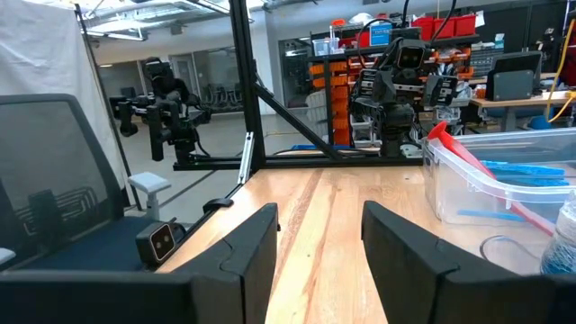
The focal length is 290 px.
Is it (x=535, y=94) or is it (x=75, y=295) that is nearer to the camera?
(x=75, y=295)

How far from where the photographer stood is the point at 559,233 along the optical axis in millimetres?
174

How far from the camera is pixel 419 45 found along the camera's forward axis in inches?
21.91

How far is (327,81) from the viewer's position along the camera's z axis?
8.646ft

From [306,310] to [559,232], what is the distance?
0.233 meters

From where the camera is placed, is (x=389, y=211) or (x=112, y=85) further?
(x=112, y=85)

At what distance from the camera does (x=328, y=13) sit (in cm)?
485.5

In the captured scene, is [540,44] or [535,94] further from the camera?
[540,44]

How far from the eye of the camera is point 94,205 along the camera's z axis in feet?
3.561

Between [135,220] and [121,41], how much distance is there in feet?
16.589

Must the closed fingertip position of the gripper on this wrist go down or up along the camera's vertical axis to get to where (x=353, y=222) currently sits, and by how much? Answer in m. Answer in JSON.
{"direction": "down", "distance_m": 0.080}

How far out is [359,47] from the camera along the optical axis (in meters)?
2.197

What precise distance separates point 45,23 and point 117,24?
3418 mm

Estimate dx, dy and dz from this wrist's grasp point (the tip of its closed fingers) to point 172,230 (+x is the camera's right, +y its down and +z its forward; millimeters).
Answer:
(-194, 87, 346)

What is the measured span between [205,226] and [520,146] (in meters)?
0.497

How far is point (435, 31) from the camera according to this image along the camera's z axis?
1.971 m

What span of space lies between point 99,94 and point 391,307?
2.763m

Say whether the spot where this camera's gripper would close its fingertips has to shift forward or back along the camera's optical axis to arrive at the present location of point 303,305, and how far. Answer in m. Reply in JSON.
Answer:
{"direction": "forward", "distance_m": 0.212}

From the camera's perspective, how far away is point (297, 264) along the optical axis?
393 millimetres

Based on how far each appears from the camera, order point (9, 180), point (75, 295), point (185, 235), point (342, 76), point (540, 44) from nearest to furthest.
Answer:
point (75, 295), point (185, 235), point (9, 180), point (342, 76), point (540, 44)

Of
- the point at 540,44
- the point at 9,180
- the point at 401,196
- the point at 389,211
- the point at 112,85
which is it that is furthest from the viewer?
the point at 112,85

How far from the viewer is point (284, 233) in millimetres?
474

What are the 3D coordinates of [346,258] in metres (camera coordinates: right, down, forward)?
(0.078, 0.130, 0.396)

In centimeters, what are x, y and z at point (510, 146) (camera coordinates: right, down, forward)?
(29.2, -2.3, 38.0)

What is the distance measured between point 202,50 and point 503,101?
4.677 meters

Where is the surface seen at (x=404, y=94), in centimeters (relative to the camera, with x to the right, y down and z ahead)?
(23.2, -13.8, 58.4)

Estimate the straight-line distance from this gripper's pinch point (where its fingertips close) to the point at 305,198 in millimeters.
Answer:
495
